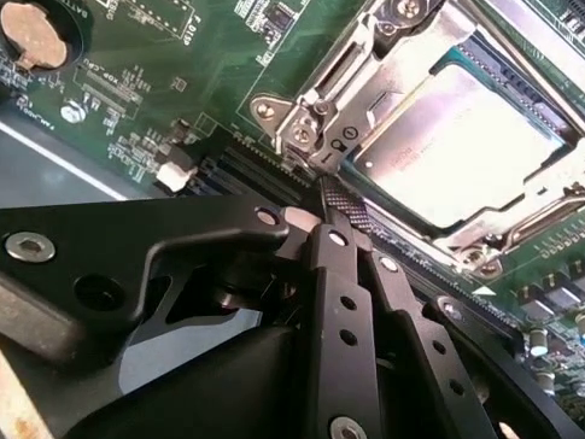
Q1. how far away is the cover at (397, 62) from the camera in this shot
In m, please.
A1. 0.115 meters

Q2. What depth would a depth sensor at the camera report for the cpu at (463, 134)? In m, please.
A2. 0.123 meters

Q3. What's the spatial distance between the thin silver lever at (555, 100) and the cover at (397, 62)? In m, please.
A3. 0.040 meters

